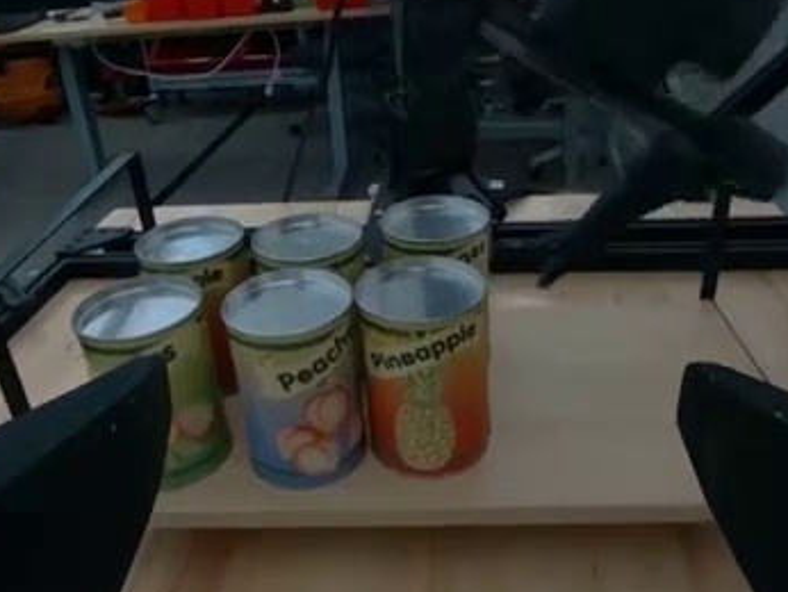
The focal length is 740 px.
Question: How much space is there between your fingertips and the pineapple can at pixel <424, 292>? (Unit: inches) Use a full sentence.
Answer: From the end effector fingertips to the pineapple can at pixel <424, 292> it is 10.2 in.

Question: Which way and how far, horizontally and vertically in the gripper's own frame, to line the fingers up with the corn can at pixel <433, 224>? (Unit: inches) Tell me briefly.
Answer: Go 0.9 in right and 2.7 in down.

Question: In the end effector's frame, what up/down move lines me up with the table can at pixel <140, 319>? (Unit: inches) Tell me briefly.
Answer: It's 3.6 in down.

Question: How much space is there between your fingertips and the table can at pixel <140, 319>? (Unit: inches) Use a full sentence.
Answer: From the end effector fingertips to the table can at pixel <140, 319> it is 11.2 in.

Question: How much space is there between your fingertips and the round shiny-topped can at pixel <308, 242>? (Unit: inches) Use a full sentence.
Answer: From the end effector fingertips to the round shiny-topped can at pixel <308, 242> it is 12.7 in.

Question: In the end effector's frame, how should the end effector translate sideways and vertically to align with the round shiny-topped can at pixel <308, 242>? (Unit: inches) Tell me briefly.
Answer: Go 2.0 in left and 2.9 in down.

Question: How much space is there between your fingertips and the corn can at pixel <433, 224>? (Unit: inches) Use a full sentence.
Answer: From the end effector fingertips to the corn can at pixel <433, 224> it is 13.2 in.

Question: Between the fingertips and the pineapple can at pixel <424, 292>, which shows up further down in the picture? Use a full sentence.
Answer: In the picture, the fingertips appear further down.

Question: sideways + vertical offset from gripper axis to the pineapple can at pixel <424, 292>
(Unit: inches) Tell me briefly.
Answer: The gripper should go 0.5 in right and 3.1 in down.

